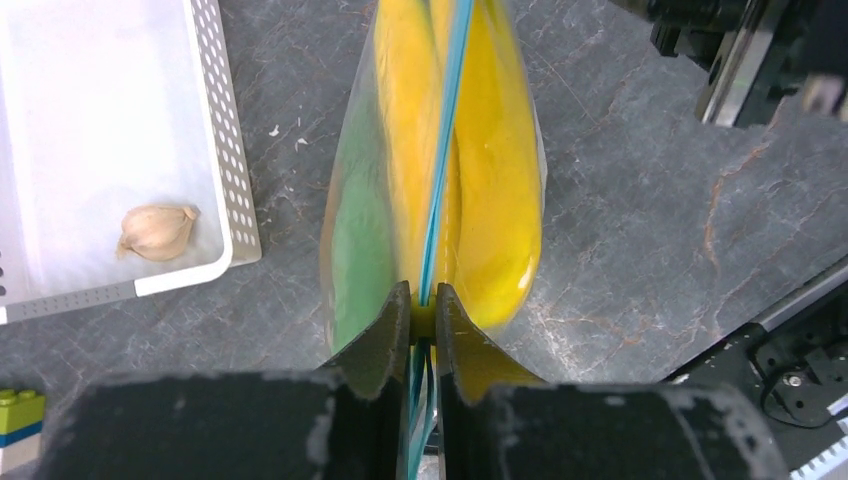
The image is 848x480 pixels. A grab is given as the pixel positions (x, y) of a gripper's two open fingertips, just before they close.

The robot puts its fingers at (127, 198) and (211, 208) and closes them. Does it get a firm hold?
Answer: No

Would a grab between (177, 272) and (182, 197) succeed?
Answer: No

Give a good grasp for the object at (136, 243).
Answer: [[111, 220], [219, 225]]

